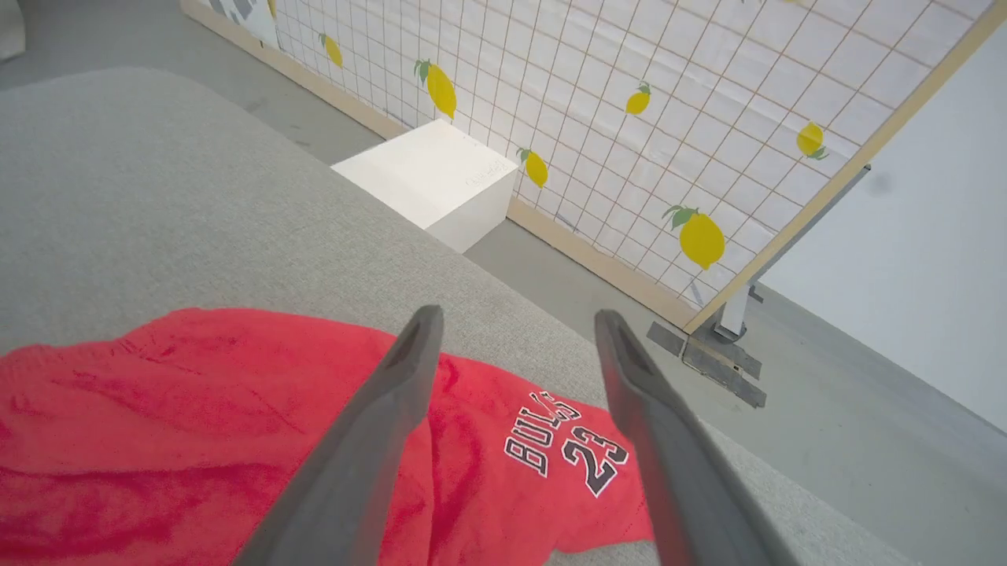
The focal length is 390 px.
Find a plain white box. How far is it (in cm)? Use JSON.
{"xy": [429, 176], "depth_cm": 72.8}
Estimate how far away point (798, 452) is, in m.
0.679
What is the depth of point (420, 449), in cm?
18.5
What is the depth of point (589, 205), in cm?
76.3
